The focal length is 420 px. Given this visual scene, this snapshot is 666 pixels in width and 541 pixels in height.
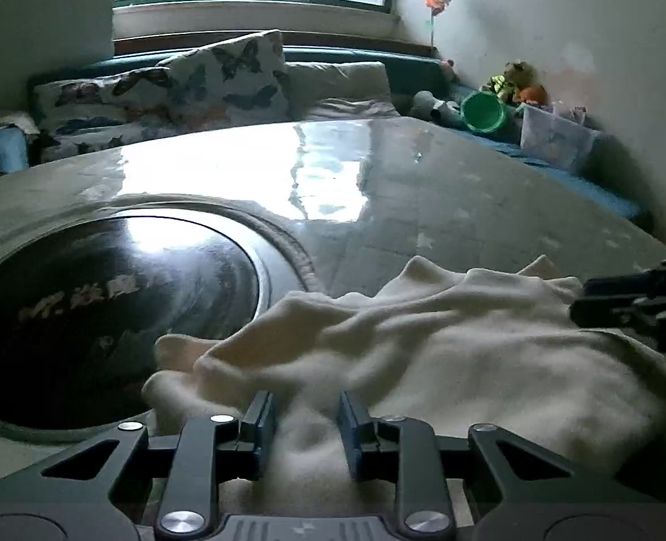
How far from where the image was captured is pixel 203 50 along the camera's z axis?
153.5 cm

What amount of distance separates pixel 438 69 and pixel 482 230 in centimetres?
227.6

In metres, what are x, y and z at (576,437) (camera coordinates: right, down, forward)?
(0.093, 0.061, 0.128)

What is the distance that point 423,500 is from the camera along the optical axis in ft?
0.219

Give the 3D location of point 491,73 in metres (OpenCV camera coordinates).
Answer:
(0.934, -1.153, 2.114)

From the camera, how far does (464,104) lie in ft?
6.565

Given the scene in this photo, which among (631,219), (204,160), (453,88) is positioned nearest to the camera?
(204,160)

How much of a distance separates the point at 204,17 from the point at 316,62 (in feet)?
2.828

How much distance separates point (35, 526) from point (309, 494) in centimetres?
8.7

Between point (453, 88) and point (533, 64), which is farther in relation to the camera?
point (453, 88)

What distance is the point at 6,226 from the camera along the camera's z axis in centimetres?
29.8

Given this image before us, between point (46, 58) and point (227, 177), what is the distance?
166.6cm

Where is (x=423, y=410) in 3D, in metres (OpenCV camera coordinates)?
(0.037, 0.055, 0.157)

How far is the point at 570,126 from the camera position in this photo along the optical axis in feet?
5.177

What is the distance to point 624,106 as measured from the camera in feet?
4.850

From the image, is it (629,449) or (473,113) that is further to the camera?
(473,113)

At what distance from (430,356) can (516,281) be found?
93mm

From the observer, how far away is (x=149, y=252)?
28.5 centimetres

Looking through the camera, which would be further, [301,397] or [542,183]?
[542,183]

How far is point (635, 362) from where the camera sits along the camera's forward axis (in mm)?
182

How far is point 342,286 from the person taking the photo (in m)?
0.269

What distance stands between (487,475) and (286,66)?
6.438ft

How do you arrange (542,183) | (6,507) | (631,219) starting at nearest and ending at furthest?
(6,507) → (542,183) → (631,219)
